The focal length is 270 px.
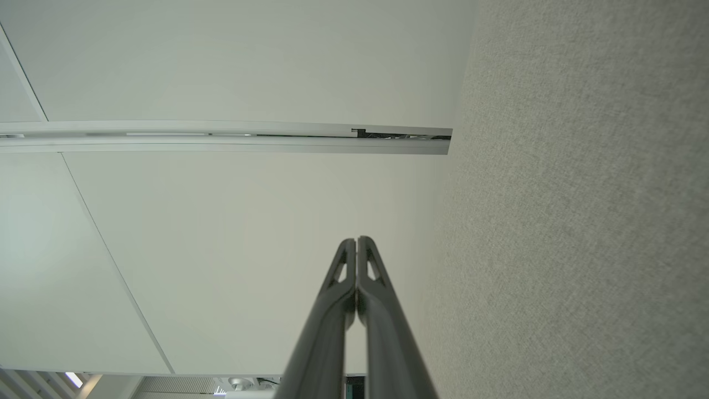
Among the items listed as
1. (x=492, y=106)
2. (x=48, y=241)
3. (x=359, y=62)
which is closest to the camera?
(x=492, y=106)

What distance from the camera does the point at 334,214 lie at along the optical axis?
2.475ft

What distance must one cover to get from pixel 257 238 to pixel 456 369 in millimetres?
624

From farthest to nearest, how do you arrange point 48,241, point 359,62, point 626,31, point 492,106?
point 48,241 → point 359,62 → point 492,106 → point 626,31

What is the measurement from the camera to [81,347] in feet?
3.243

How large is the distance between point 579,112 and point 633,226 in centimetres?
7.5

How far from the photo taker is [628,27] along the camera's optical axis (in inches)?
5.25

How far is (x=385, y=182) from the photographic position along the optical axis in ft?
2.330

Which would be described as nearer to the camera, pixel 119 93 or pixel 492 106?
pixel 492 106

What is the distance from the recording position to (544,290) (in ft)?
0.601

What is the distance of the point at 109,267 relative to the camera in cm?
80.9

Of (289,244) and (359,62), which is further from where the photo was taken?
(289,244)

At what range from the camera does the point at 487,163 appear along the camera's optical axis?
264 millimetres

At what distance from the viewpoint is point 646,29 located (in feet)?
0.406

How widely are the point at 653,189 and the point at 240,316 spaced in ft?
3.419

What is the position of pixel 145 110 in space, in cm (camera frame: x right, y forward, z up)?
(-47.1, 61.8, 20.0)

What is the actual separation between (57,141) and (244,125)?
42.7 centimetres

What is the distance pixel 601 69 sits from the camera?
149mm

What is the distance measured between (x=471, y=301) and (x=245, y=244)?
673 mm

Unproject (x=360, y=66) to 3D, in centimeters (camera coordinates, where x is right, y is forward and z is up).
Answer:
(1.8, 58.5, 28.1)

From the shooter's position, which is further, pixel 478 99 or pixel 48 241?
pixel 48 241

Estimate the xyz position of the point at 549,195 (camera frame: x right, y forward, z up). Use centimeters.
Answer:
(13.3, 18.3, 0.2)

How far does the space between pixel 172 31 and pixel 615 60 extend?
700 millimetres
